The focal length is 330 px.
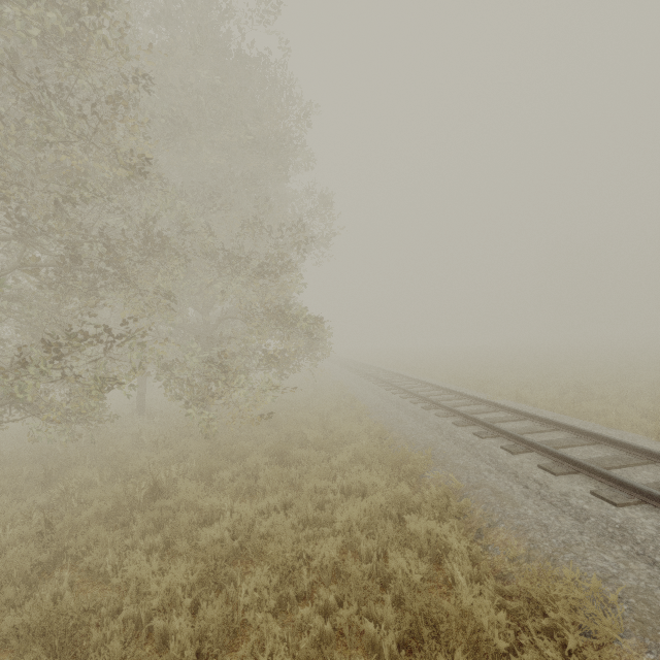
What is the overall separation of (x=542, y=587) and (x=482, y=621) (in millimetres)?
916

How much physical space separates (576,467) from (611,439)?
5.54ft

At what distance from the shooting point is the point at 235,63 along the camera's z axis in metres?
11.5

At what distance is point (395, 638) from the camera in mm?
3494

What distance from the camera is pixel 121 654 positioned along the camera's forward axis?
345cm

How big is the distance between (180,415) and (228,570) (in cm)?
1015

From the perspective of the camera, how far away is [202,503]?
19.9 ft

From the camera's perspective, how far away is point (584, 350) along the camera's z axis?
3194 cm

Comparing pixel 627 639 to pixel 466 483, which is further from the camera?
pixel 466 483

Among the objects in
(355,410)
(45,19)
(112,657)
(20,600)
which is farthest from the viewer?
(355,410)

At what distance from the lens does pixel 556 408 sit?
11.1 metres

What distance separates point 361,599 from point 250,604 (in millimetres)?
1322

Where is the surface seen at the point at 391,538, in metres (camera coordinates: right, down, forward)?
(0.93, 3.18, 5.03)

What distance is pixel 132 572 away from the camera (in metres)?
4.25

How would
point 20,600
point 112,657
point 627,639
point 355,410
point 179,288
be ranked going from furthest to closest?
point 355,410 > point 179,288 > point 20,600 > point 112,657 > point 627,639

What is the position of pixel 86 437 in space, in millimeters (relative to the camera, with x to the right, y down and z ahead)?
(-8834, 3903, 11953)

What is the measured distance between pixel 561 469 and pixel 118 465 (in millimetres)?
9835

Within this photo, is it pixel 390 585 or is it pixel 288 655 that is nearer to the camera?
pixel 288 655

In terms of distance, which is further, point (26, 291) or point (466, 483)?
point (26, 291)

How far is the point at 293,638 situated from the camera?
365 cm

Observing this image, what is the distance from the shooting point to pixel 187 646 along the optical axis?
3137 millimetres
